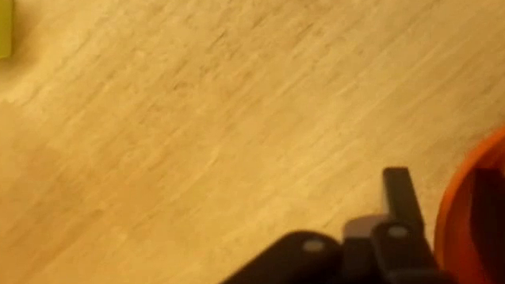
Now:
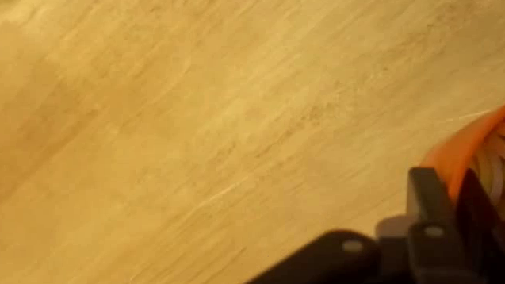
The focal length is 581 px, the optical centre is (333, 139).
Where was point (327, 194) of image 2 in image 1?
out of view
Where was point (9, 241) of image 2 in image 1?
out of view
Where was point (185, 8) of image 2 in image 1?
[215, 84]
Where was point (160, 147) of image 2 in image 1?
[177, 257]
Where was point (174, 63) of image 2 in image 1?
[198, 152]
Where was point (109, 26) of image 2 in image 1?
[123, 107]
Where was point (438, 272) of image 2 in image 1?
on the gripper
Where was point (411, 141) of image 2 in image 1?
hidden
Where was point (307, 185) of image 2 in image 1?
out of view
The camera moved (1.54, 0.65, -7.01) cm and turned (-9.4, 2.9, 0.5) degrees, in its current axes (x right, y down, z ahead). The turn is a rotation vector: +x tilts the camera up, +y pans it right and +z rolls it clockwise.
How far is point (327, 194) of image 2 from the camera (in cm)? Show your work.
Match in image 1: out of view, so can't triangulate
Depth ≈ 32.9 cm
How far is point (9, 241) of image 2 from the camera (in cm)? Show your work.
Match in image 1: out of view, so can't triangulate
Depth ≈ 37.9 cm
